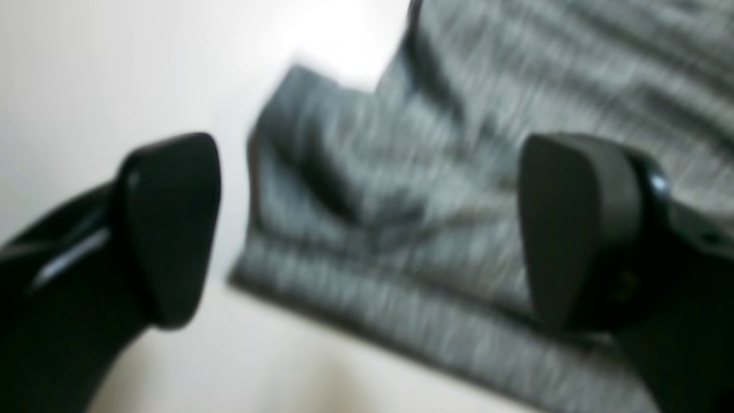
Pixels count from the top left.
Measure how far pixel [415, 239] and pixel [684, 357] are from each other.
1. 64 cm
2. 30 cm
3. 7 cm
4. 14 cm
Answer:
4
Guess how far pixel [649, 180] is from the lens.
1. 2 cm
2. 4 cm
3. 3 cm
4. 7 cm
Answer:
4
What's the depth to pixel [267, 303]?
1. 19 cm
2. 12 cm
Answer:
1
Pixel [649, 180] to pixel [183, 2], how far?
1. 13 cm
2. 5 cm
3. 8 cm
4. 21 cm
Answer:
4
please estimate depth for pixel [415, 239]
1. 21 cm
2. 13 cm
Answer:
1
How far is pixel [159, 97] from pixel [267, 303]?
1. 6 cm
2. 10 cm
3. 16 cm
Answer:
2
